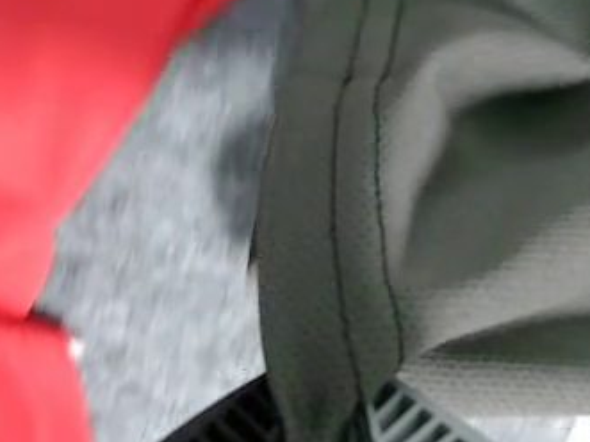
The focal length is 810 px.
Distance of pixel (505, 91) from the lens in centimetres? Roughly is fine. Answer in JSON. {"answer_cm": 17}
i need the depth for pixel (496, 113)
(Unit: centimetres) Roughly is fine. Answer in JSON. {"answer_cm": 17}
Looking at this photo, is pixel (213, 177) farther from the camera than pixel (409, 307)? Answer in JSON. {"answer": true}
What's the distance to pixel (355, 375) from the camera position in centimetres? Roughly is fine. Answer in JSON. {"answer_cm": 12}
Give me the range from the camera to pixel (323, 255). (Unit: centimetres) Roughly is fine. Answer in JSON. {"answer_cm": 13}
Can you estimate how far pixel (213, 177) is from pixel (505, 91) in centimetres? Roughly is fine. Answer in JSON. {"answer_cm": 7}
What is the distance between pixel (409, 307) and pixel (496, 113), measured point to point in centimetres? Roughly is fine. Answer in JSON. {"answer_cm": 6}
